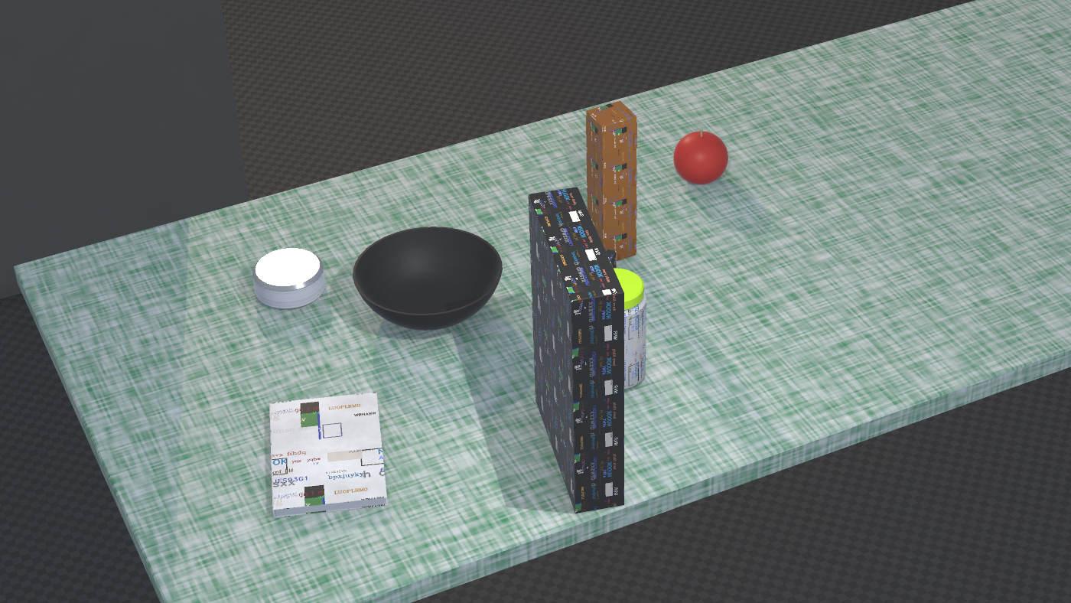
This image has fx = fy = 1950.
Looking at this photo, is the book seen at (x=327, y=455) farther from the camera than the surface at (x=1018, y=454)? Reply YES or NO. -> NO.
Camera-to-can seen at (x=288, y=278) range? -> 7.6 feet.
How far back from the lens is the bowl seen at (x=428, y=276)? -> 7.7 feet.
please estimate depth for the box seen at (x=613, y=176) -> 7.6 feet.
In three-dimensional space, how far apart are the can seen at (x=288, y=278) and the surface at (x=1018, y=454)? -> 4.6 feet.
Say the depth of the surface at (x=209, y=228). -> 8.1 feet.
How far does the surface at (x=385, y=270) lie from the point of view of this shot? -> 7.7 feet.
